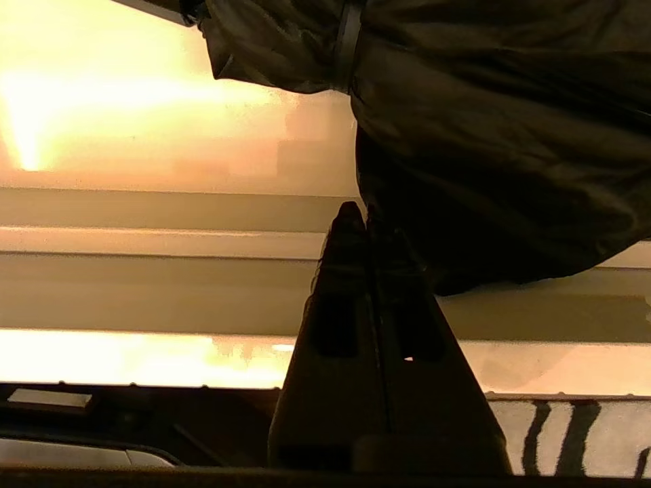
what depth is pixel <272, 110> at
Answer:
8.5 in
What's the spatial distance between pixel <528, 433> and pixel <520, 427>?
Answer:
0.6 in
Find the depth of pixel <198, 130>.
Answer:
8.6 in
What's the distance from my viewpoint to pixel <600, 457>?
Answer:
25.0 in
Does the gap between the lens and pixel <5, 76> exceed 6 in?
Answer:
yes
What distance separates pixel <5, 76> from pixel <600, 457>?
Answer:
31.7 in
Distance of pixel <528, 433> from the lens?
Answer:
24.7 in
